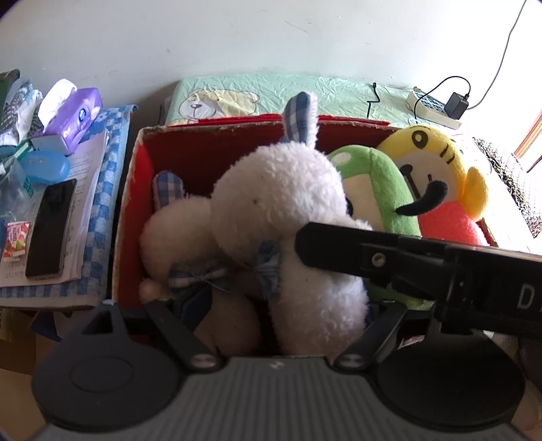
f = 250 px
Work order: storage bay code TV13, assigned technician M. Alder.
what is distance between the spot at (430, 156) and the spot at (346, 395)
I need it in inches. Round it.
The distance separating the spot at (430, 156) and the spot at (346, 395) is roughly 8 in.
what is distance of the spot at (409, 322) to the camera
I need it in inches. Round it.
The scene depth at the spot at (409, 322) is 3 in.
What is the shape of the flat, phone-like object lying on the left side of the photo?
It is rectangular with rounded corners.
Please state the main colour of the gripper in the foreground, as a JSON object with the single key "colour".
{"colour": "black"}
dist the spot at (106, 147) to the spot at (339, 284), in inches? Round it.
A straight line from the spot at (106, 147) to the spot at (339, 284) would be 17 in long.
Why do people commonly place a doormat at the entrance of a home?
A doormat allows people to wipe dirt and moisture from their shoes before entering.
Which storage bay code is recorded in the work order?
The code is TV13.
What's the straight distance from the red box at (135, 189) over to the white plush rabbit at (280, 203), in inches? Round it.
Going straight from the red box at (135, 189) to the white plush rabbit at (280, 203) covers 5 in.
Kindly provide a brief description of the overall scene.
A gripper reaches over an open box filled with several soft toys. Patterned cloths cover the surfaces around the box, and a power strip with a plugged-in adapter is visible towards the back. Various small household items lie on the left.
